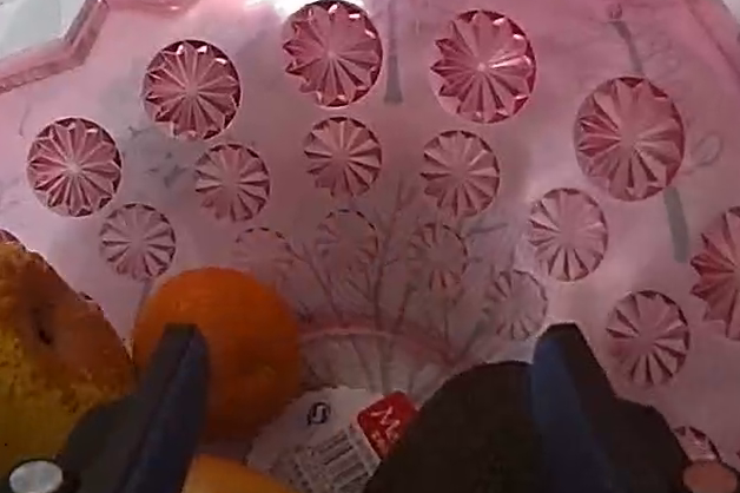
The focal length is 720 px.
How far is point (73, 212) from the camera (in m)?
0.206
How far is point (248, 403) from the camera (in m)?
0.175
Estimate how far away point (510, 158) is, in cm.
18.8
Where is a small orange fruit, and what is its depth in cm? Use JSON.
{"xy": [246, 326], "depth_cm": 17.3}
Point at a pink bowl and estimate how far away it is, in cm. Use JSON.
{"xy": [456, 139], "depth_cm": 19.6}
